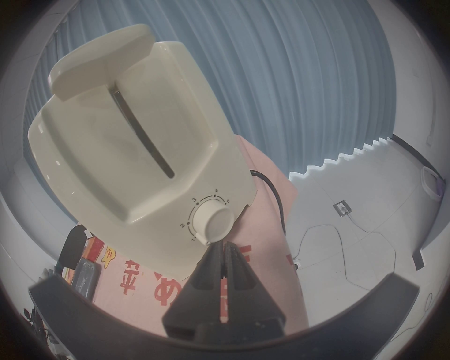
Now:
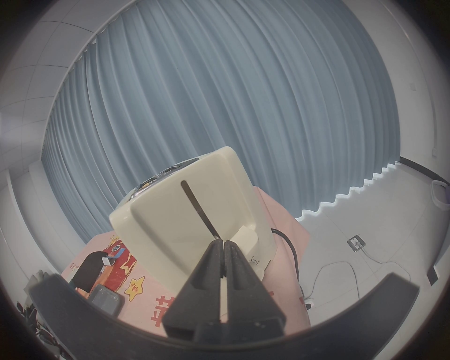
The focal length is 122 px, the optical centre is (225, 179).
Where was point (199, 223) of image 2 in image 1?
[120, 125]
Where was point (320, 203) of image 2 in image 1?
[308, 166]
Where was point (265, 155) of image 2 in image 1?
[252, 112]
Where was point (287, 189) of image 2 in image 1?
[275, 149]
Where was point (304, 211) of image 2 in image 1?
[291, 173]
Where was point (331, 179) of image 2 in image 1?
[321, 142]
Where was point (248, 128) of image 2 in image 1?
[233, 81]
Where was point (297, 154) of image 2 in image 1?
[287, 112]
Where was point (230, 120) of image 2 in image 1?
[213, 73]
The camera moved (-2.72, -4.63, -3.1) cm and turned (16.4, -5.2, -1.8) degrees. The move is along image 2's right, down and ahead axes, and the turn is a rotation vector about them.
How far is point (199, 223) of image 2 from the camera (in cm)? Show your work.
Same point in image 1: (120, 125)
Lens distortion: too large to triangulate
Estimated depth ≈ 8.6 cm
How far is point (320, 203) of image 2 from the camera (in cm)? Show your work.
Same point in image 1: (308, 166)
Lens distortion: too large to triangulate
Estimated depth ≈ 97.9 cm
